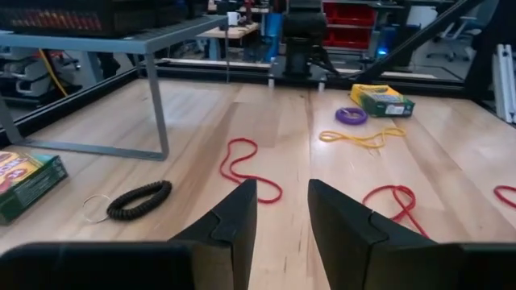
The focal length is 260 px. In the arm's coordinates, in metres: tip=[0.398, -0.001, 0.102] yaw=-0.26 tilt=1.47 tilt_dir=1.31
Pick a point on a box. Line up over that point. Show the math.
Box: pixel (382, 101)
Where the gripper would land: below the image
Offset right in the image ≈ 0.195 m
Offset up in the image ≈ 0.334 m
Image right, in the arm's axes = (cos(yaw), sin(yaw)) = (cos(-0.26), sin(-0.26)) = (0.966, -0.257)
Image up, in the arm's axes = (-sin(yaw), cos(yaw)) = (0.257, 0.966)
Move = offset right × image right + offset up × image up = 0.195 × (0.966, -0.257) + 0.334 × (0.257, 0.966) = (0.274, 0.273) m
New position = tip + move = (0.398, -0.001) + (0.274, 0.273) = (0.672, 0.272) m
Distance to move = √(0.274² + 0.273²) = 0.387 m
Lined up already (within 0.02 m)? 0.387 ≥ 0.02, so no
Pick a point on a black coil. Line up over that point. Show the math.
Black coil: pixel (158, 188)
Where the gripper would land: below the image
Offset right in the image ≈ -0.113 m
Offset up in the image ≈ 0.128 m
Image right, in the arm's axes = (cos(yaw), sin(yaw)) = (cos(-0.26), sin(-0.26)) = (0.966, -0.257)
Image up, in the arm's axes = (-sin(yaw), cos(yaw)) = (0.257, 0.966)
Move = offset right × image right + offset up × image up = -0.113 × (0.966, -0.257) + 0.128 × (0.257, 0.966) = (-0.076, 0.153) m
New position = tip + move = (0.398, -0.001) + (-0.076, 0.153) = (0.322, 0.152) m
Distance to move = √((-0.076)² + 0.153²) = 0.171 m
Lined up already (within 0.02 m)? 0.171 ≥ 0.02, so no
